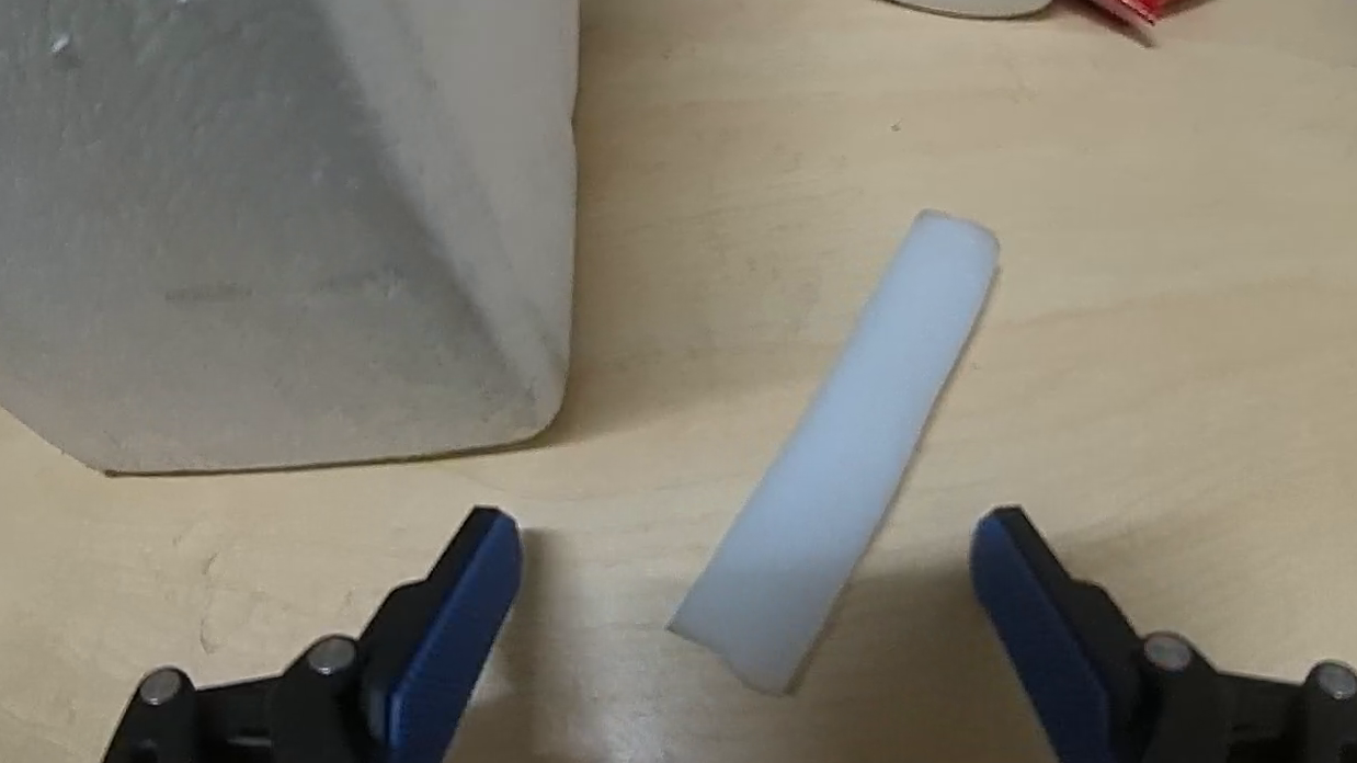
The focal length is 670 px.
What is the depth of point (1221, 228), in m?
0.16
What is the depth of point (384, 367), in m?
0.10
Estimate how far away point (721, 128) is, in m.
0.19
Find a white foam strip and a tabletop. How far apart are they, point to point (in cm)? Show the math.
White foam strip: at (837, 456), depth: about 12.3 cm
Tabletop: at (1182, 356), depth: about 13.8 cm
Offset across the image: about 9.0 cm
Depth offset = 13.8 - 12.3 = 1.5 cm
Straight-line distance = sqrt(offset across the image^2 + depth offset^2) = sqrt(9.0^2 + 1.5^2) = 9.1 cm
